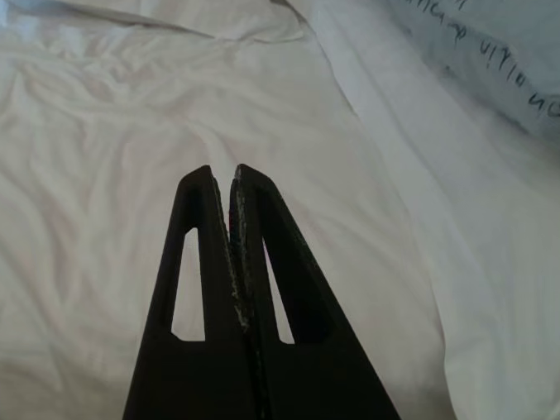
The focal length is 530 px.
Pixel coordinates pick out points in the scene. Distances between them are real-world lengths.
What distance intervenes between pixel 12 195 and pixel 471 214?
1.266ft

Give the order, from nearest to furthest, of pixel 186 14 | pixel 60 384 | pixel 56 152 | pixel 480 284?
pixel 60 384 < pixel 480 284 < pixel 56 152 < pixel 186 14

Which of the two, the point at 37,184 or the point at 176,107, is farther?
the point at 176,107

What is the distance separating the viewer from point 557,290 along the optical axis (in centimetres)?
38.0

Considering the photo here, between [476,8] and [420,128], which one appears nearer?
[476,8]

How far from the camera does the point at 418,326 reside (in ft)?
1.405

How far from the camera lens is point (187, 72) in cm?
69.5

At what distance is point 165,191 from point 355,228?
0.173m

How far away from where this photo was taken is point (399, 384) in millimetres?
406

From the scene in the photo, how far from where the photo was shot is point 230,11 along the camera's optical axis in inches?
31.72

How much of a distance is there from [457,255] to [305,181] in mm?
154

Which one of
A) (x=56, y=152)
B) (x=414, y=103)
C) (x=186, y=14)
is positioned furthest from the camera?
(x=186, y=14)

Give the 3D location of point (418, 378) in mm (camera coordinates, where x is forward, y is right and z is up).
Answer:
(409, 98, -123)

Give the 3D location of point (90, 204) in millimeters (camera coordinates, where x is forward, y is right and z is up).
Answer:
(451, -168, 4)

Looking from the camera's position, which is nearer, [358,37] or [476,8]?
[476,8]

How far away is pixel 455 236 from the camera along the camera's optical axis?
1.507 ft

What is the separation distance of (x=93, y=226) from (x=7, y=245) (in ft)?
0.233

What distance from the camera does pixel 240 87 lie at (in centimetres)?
67.2

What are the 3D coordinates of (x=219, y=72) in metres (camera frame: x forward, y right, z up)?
(0.703, -0.082, 0.183)

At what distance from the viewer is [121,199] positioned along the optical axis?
46.2 cm

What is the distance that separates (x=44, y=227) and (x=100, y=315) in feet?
0.324

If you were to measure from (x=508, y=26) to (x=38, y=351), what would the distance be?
0.415 m

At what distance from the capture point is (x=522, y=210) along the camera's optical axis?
0.424 meters
